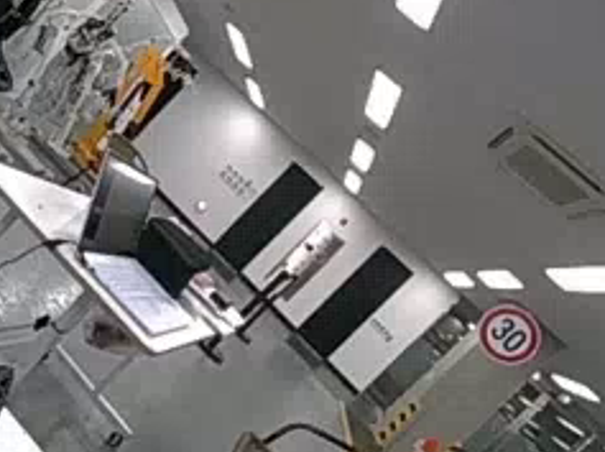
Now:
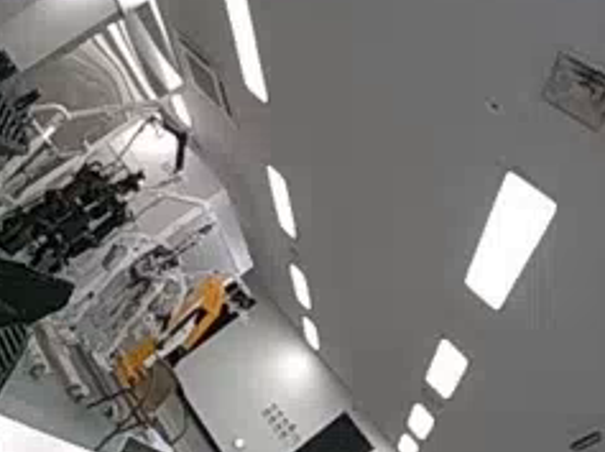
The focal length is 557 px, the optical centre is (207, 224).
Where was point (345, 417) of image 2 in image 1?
[295, 166]
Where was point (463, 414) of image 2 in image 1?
[400, 138]
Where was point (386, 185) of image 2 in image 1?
out of view
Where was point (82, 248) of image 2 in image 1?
[12, 29]
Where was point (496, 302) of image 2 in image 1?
[425, 22]
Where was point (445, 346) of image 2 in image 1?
[380, 77]
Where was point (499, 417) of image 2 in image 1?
[429, 135]
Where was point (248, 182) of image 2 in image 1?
out of view
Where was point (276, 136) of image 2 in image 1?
out of view
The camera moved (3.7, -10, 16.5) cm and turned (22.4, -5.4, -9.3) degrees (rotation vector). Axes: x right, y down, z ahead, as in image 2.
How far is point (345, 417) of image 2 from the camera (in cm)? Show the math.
Same point in image 1: (295, 166)
Lens distortion: small
Without the rotation = (295, 166) rotated by (-22.4, 5.4, 9.3) degrees = (345, 410)
Parallax in y = 410 − 417 = -7 px, too small to triangulate
Depth ≈ 797.0 cm
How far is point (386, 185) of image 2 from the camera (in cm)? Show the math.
Same point in image 1: out of view, so can't triangulate
Depth ≈ 384.8 cm
